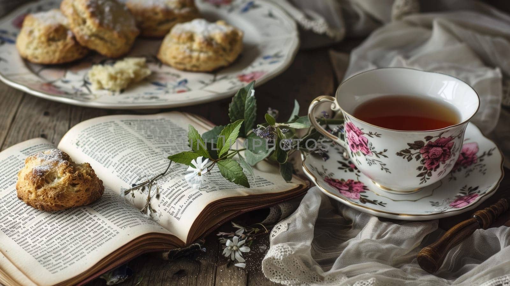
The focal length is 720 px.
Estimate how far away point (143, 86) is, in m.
0.678
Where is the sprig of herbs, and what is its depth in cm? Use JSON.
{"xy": [254, 137], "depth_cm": 54.6}
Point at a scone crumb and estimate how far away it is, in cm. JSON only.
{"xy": [118, 74], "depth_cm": 66.3}
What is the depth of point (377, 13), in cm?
81.7
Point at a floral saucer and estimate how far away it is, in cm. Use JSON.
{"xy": [420, 203], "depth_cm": 52.1}
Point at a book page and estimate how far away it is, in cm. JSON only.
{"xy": [148, 159], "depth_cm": 54.9}
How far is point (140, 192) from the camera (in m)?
0.524
